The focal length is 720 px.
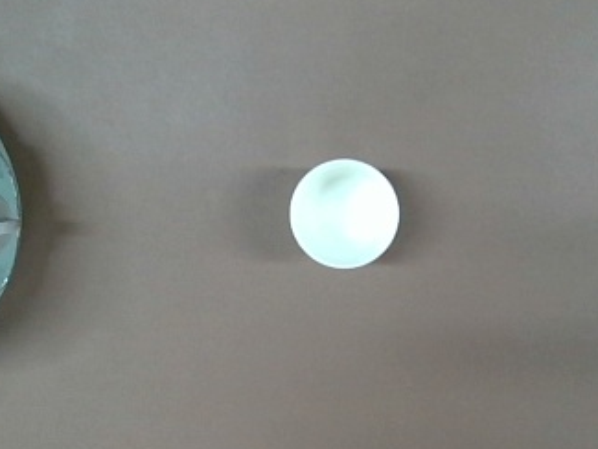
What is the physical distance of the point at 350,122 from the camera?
58.1cm

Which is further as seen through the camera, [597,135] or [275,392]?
[275,392]

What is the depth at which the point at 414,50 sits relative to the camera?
572 millimetres

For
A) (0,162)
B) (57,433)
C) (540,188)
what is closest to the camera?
(0,162)

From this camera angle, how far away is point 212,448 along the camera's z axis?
61.9cm

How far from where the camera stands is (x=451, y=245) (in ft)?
1.92

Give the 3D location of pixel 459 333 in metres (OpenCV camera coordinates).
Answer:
(0.136, 0.093, 0.594)

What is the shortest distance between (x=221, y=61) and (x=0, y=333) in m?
0.30

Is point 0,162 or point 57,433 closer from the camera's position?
point 0,162

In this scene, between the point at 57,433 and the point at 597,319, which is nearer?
the point at 597,319

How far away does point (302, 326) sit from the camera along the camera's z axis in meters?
0.60

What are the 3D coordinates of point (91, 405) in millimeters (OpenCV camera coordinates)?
(-182, 159, 622)

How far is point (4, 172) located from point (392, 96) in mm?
302

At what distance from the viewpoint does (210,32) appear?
580 mm

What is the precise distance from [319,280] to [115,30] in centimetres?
25.7

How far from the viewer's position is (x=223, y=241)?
1.963ft

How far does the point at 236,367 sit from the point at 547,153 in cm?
31.4

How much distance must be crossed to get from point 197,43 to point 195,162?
0.307 feet

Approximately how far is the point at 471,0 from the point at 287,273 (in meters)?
0.26

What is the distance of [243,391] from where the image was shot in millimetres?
611

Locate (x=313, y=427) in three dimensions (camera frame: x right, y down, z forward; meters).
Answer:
(0.013, 0.178, 0.611)

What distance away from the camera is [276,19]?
0.58 meters

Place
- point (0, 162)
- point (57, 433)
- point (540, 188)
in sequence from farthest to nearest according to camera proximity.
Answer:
1. point (57, 433)
2. point (540, 188)
3. point (0, 162)
